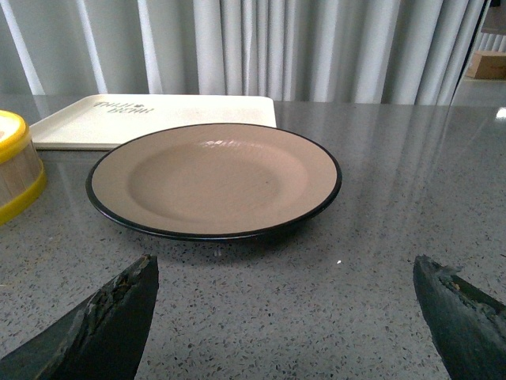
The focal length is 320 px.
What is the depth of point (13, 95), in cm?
71.8
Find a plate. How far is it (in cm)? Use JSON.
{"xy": [213, 178], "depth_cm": 33.2}
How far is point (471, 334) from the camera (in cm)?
7.6
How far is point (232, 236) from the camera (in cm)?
20.3
